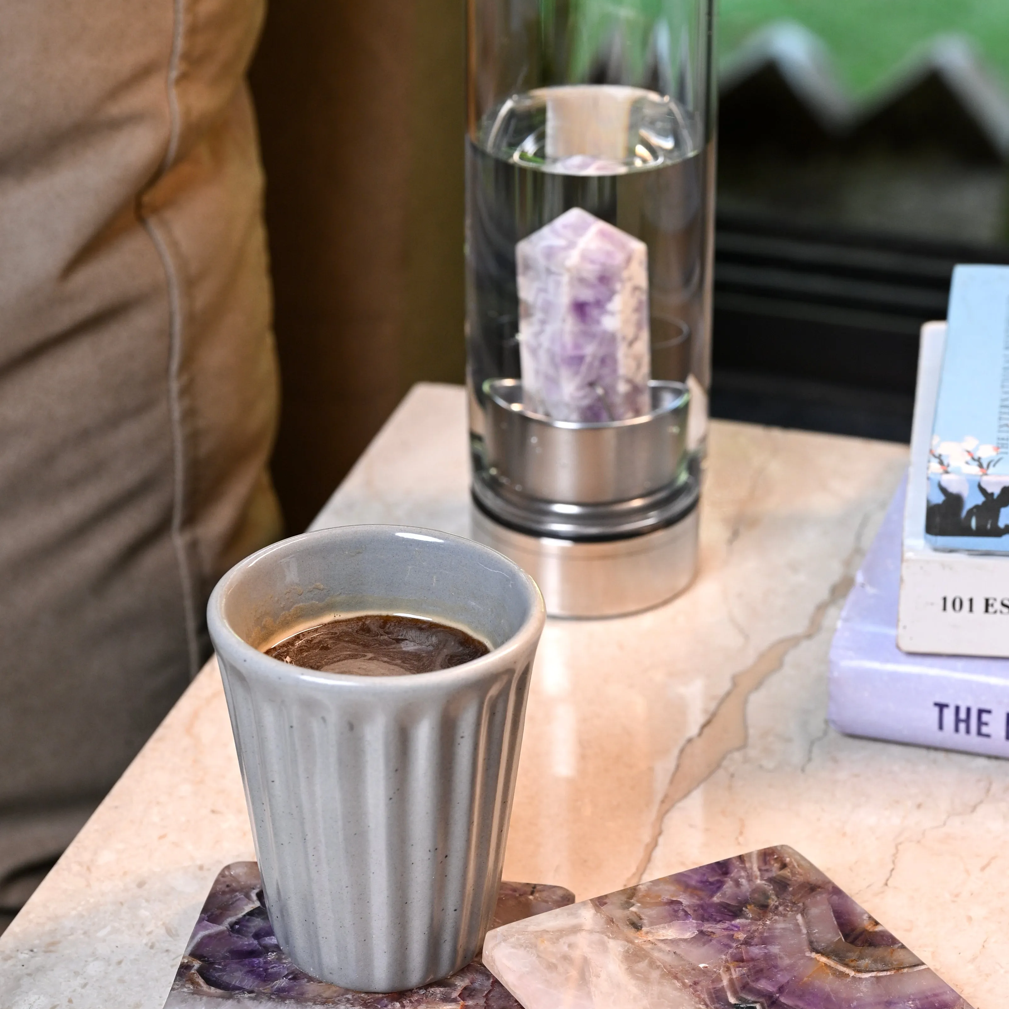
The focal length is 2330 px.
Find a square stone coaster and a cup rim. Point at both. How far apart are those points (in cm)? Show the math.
Square stone coaster: pixel (740, 1007), depth ≈ 59.6 cm
Cup rim: pixel (359, 682), depth ≈ 54.4 cm
Difference across the image ≈ 12.5 cm
Depth difference = 59.6 − 54.4 = 5.2 cm
Distance = √(difference across the image² + depth difference²) = √(12.5² + 5.2²) = 13.5 cm
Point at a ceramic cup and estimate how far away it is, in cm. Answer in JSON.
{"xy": [378, 748], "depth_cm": 55.6}
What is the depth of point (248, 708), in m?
0.562
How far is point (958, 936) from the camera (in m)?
0.654
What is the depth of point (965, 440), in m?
0.709
